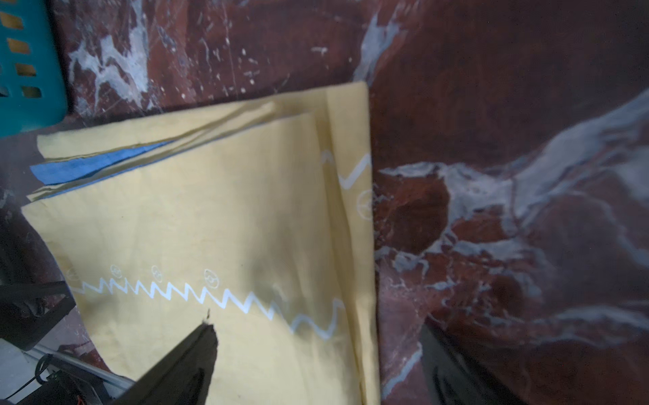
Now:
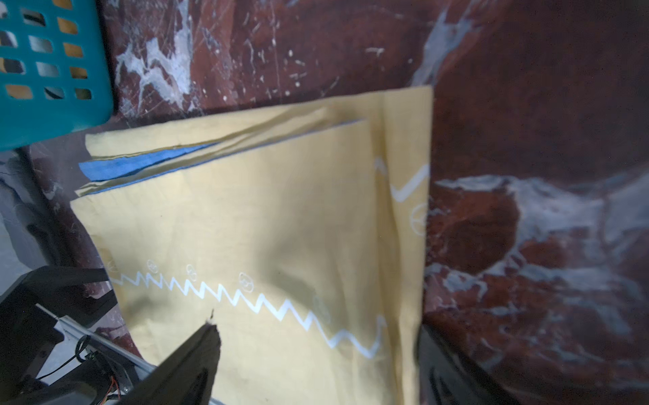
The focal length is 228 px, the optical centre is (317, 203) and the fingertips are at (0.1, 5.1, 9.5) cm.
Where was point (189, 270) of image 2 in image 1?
[155, 271]
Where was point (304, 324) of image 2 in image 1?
[268, 314]
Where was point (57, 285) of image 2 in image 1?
[9, 301]
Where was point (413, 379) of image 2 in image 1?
[372, 358]
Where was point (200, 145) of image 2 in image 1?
[159, 143]
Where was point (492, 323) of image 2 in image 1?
[435, 297]
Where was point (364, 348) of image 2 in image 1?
[322, 330]
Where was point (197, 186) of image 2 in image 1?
[156, 184]
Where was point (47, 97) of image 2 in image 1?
out of view
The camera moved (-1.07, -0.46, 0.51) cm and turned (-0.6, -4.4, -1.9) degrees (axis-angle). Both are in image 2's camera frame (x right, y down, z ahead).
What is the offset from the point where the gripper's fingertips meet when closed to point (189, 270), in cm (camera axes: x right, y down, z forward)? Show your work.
Match in image 1: (155, 271)
Lens distortion: small, but non-square pixels can throw off triangulation
Estimated depth ~ 14.3 cm
Right of the camera ~ -8.0 cm
Down from the camera ~ 3.9 cm
Offset = (right, down, depth) - fingertips = (-8.0, 3.9, 14.3) - (0.1, 5.1, 9.5) = (-8.1, -1.2, 4.8) cm
Between the fingers? no
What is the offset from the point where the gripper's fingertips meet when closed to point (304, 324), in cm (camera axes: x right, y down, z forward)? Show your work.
Match in image 1: (268, 314)
Lens distortion: small
Corrected for the turn = (268, 314) rotated by (0.6, 4.4, 1.9) degrees = (283, 308)
Disparity in x = 283 - 304 = -21 px
Pixels from centre = 283 - 317 = -34 px
Depth = (focal length * move right - pixels from centre * move ahead) / disparity = (228 * (-1.07) - (-34) * 0.51) / (-21) = (-243.96 - (-17.34)) / (-21) = -226.62 / (-21) = 10.8 cm
Right of the camera ~ -0.6 cm
Down from the camera ~ 5.3 cm
Offset = (right, down, depth) - fingertips = (-0.6, 5.3, 10.8) - (0.1, 5.1, 9.5) = (-0.7, 0.2, 1.3) cm
Between the fingers? maybe
